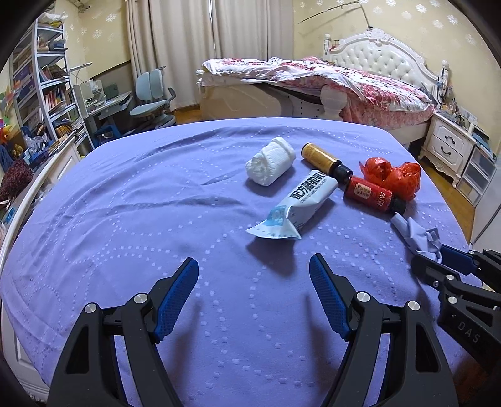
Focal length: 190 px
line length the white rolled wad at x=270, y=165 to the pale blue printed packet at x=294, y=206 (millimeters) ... 60
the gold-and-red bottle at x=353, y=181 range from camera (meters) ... 0.177
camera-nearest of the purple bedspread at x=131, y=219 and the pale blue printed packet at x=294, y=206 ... pale blue printed packet
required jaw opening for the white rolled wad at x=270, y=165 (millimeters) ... 35
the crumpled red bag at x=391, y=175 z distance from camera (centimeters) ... 16.1
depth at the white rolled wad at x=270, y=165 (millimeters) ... 188
